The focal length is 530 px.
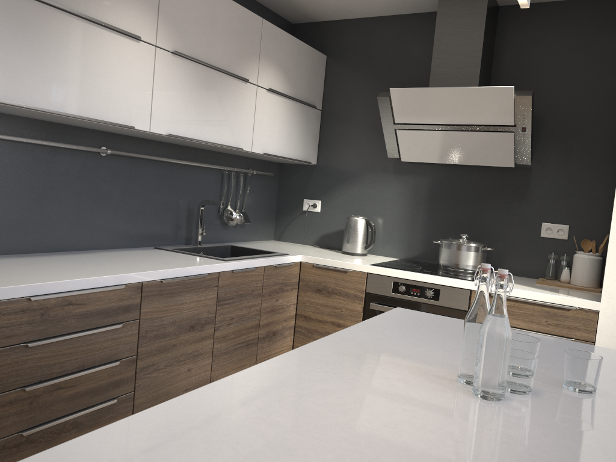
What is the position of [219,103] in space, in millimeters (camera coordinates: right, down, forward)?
(-485, -696, 2918)

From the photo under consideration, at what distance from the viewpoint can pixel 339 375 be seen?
1156 millimetres

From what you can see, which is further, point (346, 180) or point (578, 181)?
point (346, 180)

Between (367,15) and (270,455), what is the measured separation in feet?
11.4

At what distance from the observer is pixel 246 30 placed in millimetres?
3048

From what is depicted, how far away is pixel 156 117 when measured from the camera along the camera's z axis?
2.54m

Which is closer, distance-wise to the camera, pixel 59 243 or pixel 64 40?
pixel 64 40

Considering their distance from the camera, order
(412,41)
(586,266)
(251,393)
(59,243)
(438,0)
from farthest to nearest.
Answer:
(412,41) → (438,0) → (586,266) → (59,243) → (251,393)

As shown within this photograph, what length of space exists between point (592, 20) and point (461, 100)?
0.87 meters

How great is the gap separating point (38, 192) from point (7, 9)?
816mm

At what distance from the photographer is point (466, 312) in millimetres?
2840

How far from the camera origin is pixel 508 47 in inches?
129

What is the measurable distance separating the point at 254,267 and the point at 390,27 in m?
1.96

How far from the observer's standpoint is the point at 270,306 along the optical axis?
308 centimetres

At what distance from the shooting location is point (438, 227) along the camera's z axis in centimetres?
351

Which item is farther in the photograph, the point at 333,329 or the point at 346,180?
the point at 346,180

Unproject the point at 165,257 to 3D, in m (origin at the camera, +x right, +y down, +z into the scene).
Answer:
(-0.71, 0.13, 2.67)

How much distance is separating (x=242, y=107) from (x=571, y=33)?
6.45ft

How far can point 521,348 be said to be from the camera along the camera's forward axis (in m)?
1.13

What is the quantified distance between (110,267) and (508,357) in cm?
168

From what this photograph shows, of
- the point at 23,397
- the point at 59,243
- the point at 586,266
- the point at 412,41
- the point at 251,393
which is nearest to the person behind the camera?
the point at 251,393

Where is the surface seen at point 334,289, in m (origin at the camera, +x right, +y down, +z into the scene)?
(0.16, 0.35, 3.22)

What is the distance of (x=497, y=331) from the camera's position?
107 centimetres
